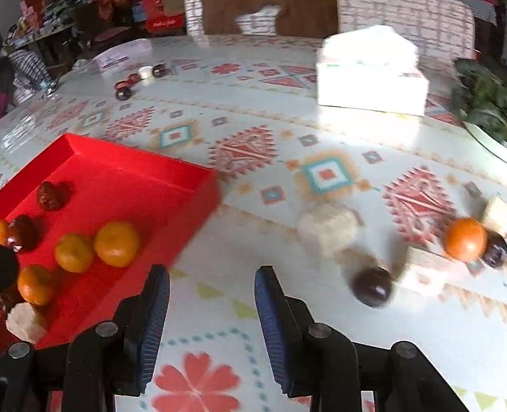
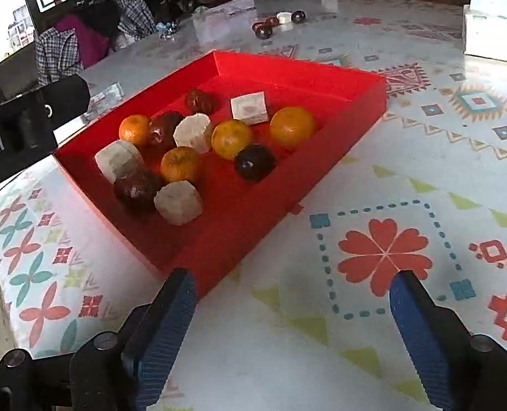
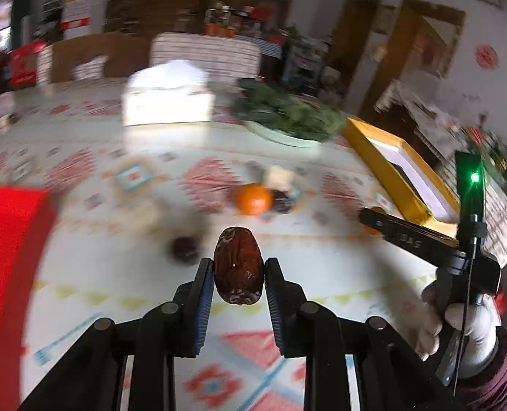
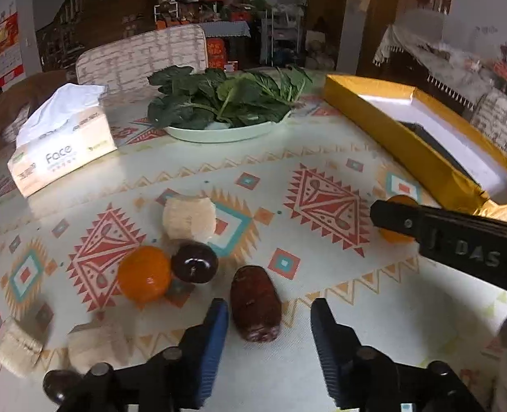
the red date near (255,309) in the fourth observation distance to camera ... 11.6 cm.
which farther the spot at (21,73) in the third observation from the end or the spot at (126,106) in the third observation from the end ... The spot at (21,73) in the third observation from the end.
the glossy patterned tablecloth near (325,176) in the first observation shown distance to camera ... 27.0 cm.
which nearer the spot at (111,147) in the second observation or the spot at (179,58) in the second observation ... The spot at (111,147) in the second observation.
